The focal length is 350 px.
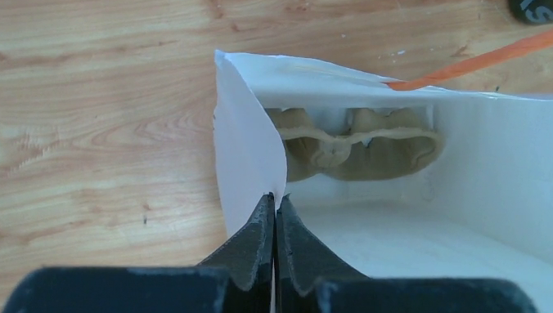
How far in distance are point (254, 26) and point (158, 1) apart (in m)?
0.098

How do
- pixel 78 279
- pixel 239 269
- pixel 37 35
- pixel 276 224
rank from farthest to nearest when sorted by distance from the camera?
pixel 37 35
pixel 276 224
pixel 239 269
pixel 78 279

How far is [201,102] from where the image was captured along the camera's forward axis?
0.369m

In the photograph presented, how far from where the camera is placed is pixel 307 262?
0.079m

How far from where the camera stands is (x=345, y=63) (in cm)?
38.9

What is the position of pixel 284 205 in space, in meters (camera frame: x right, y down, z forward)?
(0.003, 0.018, 0.128)

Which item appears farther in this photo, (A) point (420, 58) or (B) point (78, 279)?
(A) point (420, 58)

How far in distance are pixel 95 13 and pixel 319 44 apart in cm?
22.6

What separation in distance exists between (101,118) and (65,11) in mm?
105

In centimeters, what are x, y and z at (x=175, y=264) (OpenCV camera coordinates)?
(-11.0, 11.8, 38.5)

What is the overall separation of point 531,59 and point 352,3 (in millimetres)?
236

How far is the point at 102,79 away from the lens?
1.151 ft

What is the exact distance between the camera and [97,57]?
348 mm

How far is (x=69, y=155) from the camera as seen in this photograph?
0.354 metres

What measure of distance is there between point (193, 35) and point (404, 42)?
0.231 meters

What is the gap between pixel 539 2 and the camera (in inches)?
14.30

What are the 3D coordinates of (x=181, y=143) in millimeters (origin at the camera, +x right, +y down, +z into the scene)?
(-100, -14, 371)

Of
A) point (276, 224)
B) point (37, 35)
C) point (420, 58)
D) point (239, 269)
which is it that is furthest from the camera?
point (420, 58)

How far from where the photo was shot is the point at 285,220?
11.0 centimetres

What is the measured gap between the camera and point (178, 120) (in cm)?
36.8

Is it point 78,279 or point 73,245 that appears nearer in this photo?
point 78,279

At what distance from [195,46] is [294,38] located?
0.340 ft

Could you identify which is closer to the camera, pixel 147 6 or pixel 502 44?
pixel 147 6
